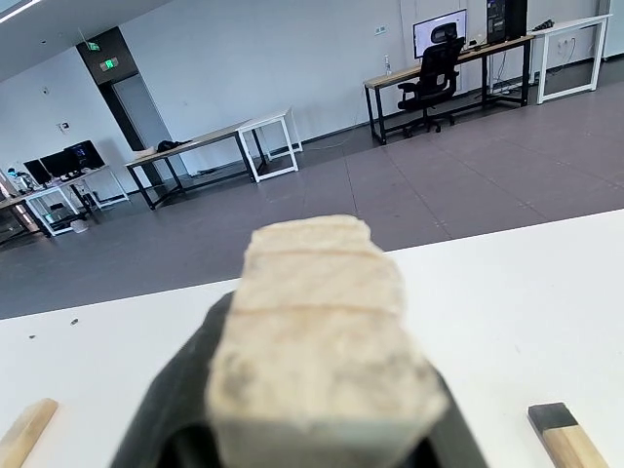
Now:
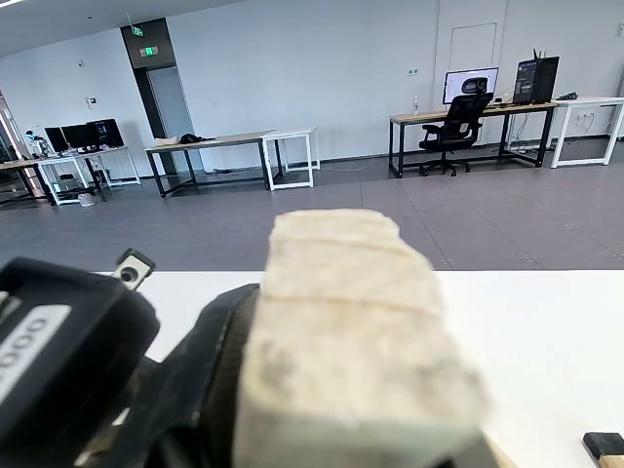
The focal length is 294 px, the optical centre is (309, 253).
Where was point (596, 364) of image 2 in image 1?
[548, 326]
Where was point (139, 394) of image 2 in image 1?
on the gripper
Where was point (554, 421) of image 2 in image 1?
[500, 396]
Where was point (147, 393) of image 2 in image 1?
on the gripper
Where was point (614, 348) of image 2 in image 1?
[569, 306]
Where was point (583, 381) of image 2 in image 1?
[533, 348]
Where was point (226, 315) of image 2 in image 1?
on the gripper
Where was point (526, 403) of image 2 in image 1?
[472, 380]
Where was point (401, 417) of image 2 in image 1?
on the gripper
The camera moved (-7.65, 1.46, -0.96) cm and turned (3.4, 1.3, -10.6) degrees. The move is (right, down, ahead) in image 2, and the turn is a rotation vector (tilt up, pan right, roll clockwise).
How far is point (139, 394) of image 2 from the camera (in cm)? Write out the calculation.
In image 1: it moves with the camera, so can't triangulate
Estimated depth ≈ 5.7 cm
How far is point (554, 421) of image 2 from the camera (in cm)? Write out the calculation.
In image 1: (500, 396)
Lens distortion: small
Corrected for the turn = (500, 396) rotated by (-3.4, -1.3, 10.6) degrees = (465, 449)
Shift in x = 465 − 554 = -89 px
Pixels from centre = 465 − 309 = 156 px
Depth = (focal length × move right − pixels from centre × move ahead) ÷ shift = (294 × (-7.65) − 156 × (-0.96)) ÷ (-89) = (-2249.1 − (-149.76)) ÷ (-89) = -2099.34 ÷ (-89) = 23.6 cm
